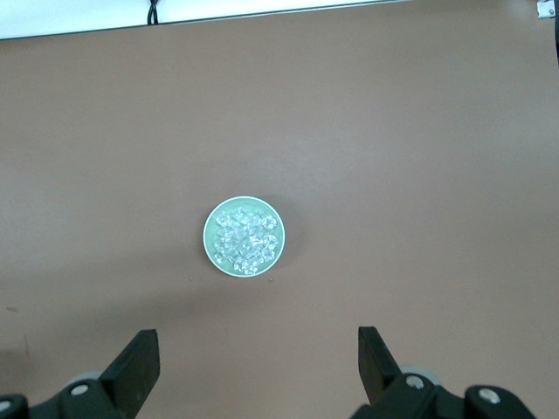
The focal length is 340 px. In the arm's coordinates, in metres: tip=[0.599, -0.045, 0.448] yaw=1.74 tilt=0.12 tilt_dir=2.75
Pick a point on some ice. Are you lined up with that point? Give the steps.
Ice: at (244, 237)
Where the gripper would land: (257, 242)
Offset right in the image ≈ -0.022 m
Offset up in the image ≈ 0.009 m
Image right, in the arm's axes = (cos(yaw), sin(yaw)) = (cos(1.74), sin(1.74)) = (-0.168, 0.986)
Image up, in the arm's axes = (-sin(yaw), cos(yaw)) = (-0.986, -0.168)
Move = offset right · image right + offset up · image up = -0.022 · (-0.168, 0.986) + 0.009 · (-0.986, -0.168) = (-0.005, -0.023) m
Target = tip + move = (0.599, -0.045) + (-0.005, -0.023) = (0.594, -0.068) m
Distance to move = √((-0.005)² + (-0.023)²) = 0.024 m
Lined up (within 0.02 m)? 0.024 ≥ 0.02, so no
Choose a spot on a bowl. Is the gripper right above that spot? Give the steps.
Bowl: at (210, 237)
Where the gripper would land: (257, 242)
Offset right in the image ≈ -0.078 m
Offset up in the image ≈ 0.010 m
Image right, in the arm's axes = (cos(yaw), sin(yaw)) = (cos(1.74), sin(1.74)) = (-0.168, 0.986)
Image up, in the arm's axes = (-sin(yaw), cos(yaw)) = (-0.986, -0.168)
Move = offset right · image right + offset up · image up = -0.078 · (-0.168, 0.986) + 0.010 · (-0.986, -0.168) = (0.003, -0.079) m
Target = tip + move = (0.599, -0.045) + (0.003, -0.079) = (0.602, -0.124) m
Distance to move = √(0.003² + (-0.079)²) = 0.079 m
Lined up (within 0.02 m)? 0.079 ≥ 0.02, so no
